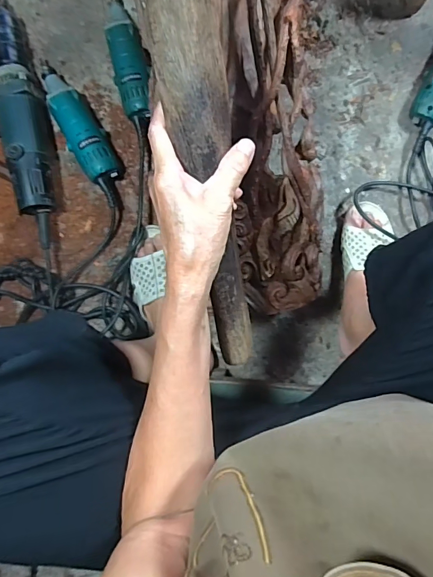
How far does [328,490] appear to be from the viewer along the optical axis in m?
0.25

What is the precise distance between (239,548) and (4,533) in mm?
192

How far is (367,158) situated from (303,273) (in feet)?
0.94

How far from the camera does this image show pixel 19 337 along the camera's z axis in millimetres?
367

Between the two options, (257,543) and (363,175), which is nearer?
(257,543)

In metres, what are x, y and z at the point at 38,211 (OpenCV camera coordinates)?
(-0.268, -0.120, 0.638)

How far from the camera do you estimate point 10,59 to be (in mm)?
622

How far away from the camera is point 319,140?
2.102 ft

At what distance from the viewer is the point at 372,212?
0.62m

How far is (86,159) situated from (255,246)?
12.71 inches

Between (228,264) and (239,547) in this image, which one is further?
(228,264)

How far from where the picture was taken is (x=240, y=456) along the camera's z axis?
0.31 metres

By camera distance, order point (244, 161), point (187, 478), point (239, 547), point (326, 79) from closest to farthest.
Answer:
1. point (239, 547)
2. point (244, 161)
3. point (187, 478)
4. point (326, 79)

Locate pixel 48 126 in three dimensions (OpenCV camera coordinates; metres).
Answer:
(-0.267, -0.263, 0.657)

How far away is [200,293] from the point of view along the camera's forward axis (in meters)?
0.33

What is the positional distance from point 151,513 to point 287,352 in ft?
1.20

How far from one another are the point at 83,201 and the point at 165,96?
41.6cm

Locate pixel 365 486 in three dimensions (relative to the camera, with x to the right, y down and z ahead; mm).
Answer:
(82, 106, 227)

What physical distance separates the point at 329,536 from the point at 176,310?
0.18 meters

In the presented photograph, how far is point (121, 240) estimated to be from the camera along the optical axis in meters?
0.67

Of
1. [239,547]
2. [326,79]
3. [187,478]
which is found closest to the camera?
[239,547]

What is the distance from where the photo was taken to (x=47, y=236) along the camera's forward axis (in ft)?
2.13

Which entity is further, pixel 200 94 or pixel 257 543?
pixel 200 94
